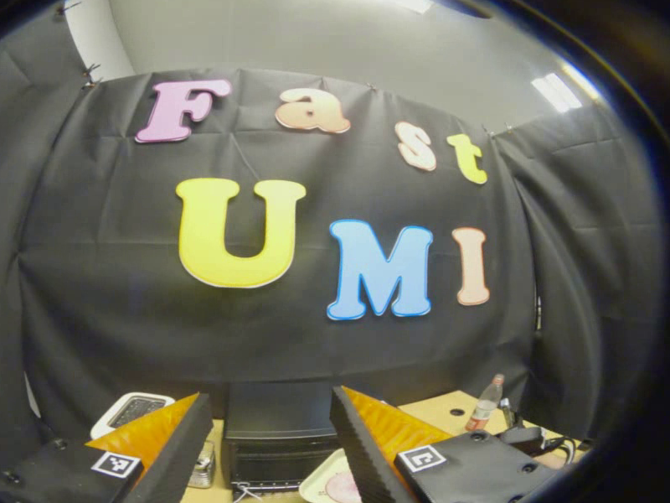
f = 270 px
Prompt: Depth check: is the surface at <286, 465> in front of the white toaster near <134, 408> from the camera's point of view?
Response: no

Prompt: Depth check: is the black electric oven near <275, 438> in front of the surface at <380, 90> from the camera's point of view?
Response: yes

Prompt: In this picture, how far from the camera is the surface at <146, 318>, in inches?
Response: approximately 21.0 in

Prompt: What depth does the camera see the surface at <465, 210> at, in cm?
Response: approximately 97.2 cm

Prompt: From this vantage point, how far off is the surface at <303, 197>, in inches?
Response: approximately 29.5 in

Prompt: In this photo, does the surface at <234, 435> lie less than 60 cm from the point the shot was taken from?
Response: yes

